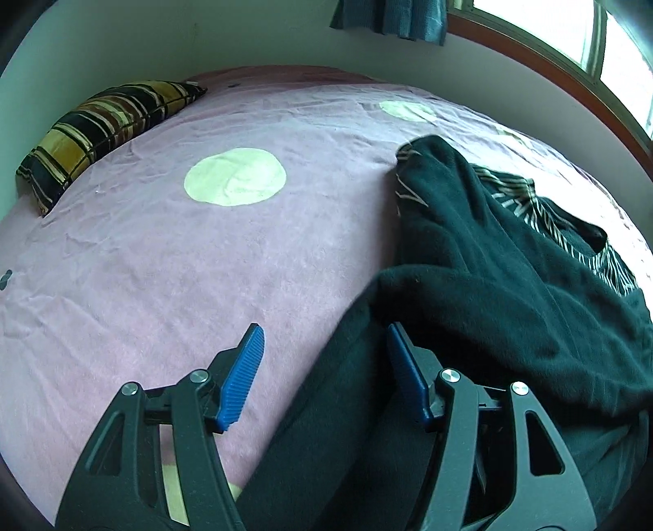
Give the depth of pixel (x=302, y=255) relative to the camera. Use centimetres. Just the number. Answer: 17.6
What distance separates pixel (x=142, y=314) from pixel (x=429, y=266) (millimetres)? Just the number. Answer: 173
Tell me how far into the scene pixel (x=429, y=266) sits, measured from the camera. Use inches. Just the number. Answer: 4.6
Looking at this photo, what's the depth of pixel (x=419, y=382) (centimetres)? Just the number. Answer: 7.2
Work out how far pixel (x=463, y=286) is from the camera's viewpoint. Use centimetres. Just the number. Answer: 10.8
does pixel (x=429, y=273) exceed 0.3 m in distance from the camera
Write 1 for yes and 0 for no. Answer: 0
